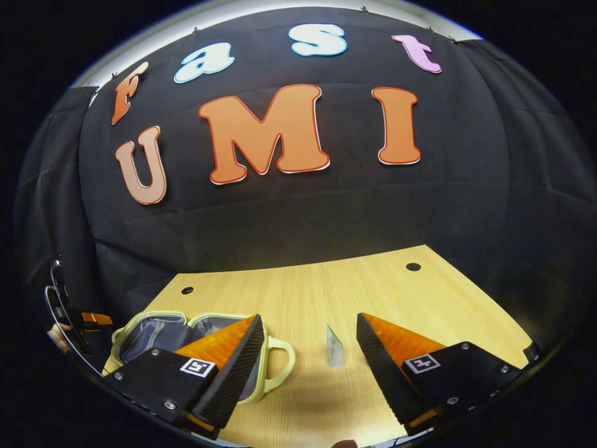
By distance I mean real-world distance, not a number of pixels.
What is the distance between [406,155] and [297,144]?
0.349 m

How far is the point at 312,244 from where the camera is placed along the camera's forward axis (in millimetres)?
707

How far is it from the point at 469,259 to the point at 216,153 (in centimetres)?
113.9

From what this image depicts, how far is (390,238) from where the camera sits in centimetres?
69.3

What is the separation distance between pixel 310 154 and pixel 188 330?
0.631 meters

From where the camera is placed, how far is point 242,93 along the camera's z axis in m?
0.460

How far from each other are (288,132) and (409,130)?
1.258ft

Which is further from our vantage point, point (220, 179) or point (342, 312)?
point (220, 179)

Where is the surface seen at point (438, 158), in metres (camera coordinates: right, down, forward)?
(0.480, -0.264, 0.540)

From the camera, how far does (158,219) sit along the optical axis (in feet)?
2.160

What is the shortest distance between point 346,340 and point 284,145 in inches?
23.65

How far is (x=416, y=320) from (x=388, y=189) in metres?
0.458

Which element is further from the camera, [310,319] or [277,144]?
[277,144]

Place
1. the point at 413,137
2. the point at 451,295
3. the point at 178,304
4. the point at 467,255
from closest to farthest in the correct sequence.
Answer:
the point at 451,295 < the point at 413,137 < the point at 178,304 < the point at 467,255

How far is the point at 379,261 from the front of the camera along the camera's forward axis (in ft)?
2.245

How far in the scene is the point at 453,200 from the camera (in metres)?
0.607

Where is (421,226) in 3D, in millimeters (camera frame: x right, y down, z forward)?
(467, 9, 667)

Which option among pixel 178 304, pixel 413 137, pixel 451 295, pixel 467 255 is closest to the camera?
pixel 451 295

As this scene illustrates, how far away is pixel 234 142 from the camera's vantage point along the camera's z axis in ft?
1.754

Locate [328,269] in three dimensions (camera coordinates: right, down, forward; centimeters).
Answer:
(10.7, 18.4, 69.3)

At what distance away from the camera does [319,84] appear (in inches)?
17.85

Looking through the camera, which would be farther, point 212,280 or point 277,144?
point 212,280

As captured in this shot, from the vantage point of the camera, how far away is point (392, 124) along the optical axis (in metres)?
0.502
